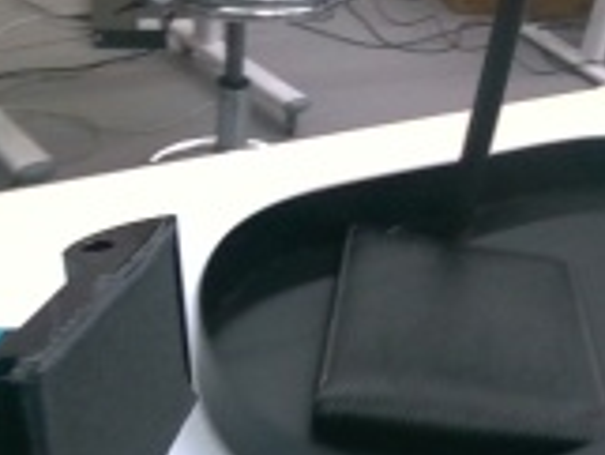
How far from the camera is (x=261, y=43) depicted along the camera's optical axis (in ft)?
7.28

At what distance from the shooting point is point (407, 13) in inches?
100.53

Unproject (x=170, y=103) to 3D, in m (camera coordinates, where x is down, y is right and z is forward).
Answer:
(-0.274, -0.284, 1.878)

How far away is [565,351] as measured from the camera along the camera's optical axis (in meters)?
0.28

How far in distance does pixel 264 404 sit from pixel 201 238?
111 mm

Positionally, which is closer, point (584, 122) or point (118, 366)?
point (118, 366)

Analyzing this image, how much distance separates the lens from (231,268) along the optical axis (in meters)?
0.31

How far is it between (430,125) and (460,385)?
0.26m

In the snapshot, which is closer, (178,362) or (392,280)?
(178,362)

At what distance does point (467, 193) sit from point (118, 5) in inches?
79.38

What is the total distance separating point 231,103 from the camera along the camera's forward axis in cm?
125.6

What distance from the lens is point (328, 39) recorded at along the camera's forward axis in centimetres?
230.8

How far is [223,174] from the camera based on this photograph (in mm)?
427

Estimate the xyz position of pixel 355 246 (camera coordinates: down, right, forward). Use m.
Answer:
(0.008, 0.023, 0.337)

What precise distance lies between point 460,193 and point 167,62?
1.80m

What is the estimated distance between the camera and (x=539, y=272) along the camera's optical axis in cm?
32.8

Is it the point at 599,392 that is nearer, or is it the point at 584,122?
the point at 599,392

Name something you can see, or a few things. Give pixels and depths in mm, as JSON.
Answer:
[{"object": "tray", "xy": [246, 430], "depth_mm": 243}, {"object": "thin upright post", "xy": [509, 35], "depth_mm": 317}]
